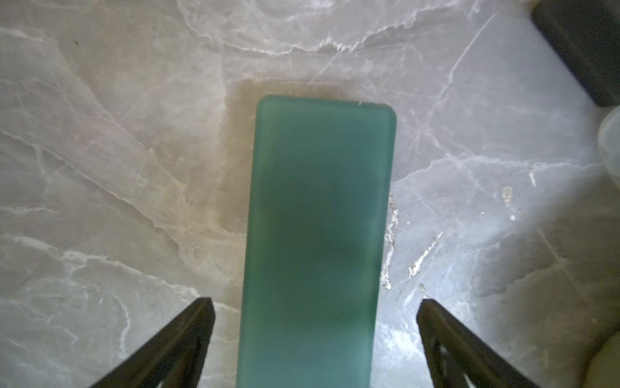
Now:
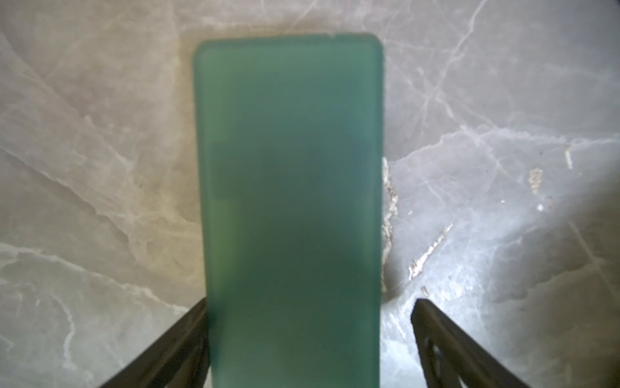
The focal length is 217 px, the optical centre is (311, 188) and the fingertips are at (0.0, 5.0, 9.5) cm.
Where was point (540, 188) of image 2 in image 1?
[512, 202]
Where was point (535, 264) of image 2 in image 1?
[512, 264]
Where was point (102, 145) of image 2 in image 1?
[161, 171]
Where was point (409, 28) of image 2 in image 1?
[403, 80]
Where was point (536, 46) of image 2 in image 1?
[501, 92]
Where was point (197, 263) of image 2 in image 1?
[234, 266]
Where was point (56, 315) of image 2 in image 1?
[115, 312]
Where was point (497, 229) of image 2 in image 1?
[479, 236]
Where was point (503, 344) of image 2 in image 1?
[490, 332]
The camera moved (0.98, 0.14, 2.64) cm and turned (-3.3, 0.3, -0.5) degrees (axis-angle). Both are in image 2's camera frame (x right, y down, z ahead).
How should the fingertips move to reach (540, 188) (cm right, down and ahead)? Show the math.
Match in image 1: (512, 202)
Lens distortion: small
Corrected for the turn = (512, 202) rotated by (3.3, -0.3, 0.5) degrees = (509, 191)
Shift in x = 509 - 540 = -31 px
Pixels from centre = 509 - 311 = 198 px
Depth = (focal length * move right - pixels from centre * move ahead) / shift = (217 * 0.98 - 198 * 2.64) / (-31) = (212.66 - 522.72) / (-31) = -310.06 / (-31) = 10.0 cm
Right of the camera = (x - centre x) * depth / focal length = (540 - 311) * 10.0 / 217 = 10.6 cm
Down from the camera = (y - centre y) * depth / focal length = (188 - 188) * 10.0 / 217 = 0.0 cm
Offset = (right, down, depth) - fingertips = (10.6, 0.0, 10.0) - (0.0, 5.0, 9.5) = (10.6, -5.0, 0.5) cm
Between the fingers? no
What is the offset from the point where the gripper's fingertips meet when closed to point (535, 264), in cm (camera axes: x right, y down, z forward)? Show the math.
Match in image 1: (512, 264)
Lens distortion: small
Corrected for the turn = (512, 264) rotated by (3.3, -0.3, 0.5) degrees = (506, 252)
Shift in x = 506 - 535 = -29 px
Pixels from centre = 506 - 311 = 195 px
Depth = (focal length * move right - pixels from centre * move ahead) / shift = (217 * 0.98 - 195 * 2.64) / (-29) = (212.66 - 514.8) / (-29) = -302.14 / (-29) = 10.4 cm
Right of the camera ≈ 10.8 cm
Down from the camera ≈ 3.4 cm
Offset = (right, down, depth) - fingertips = (10.8, 3.4, 10.4) - (0.0, 5.0, 9.5) = (10.8, -1.6, 0.9) cm
Between the fingers? no
